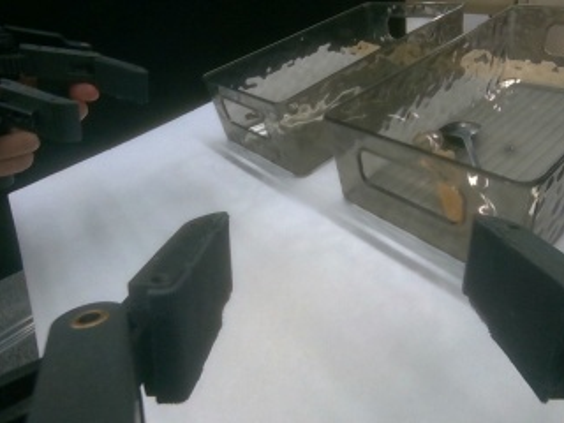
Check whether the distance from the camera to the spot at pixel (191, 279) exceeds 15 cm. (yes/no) no
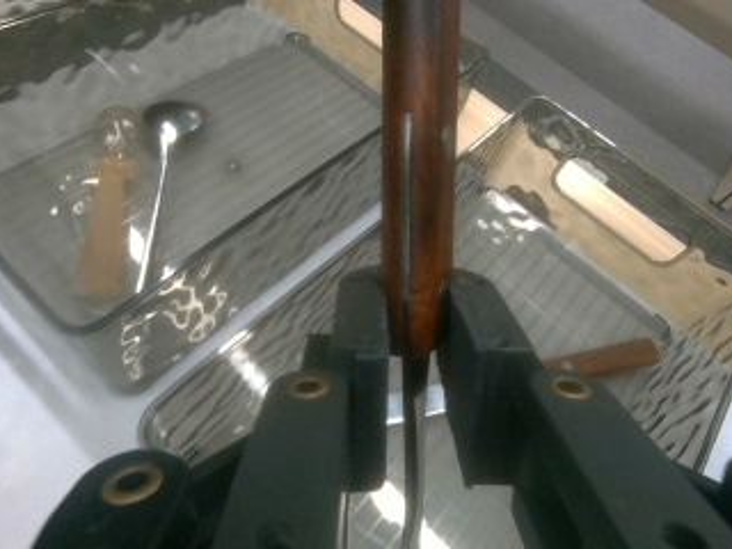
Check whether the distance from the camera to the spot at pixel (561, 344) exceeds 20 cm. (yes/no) yes
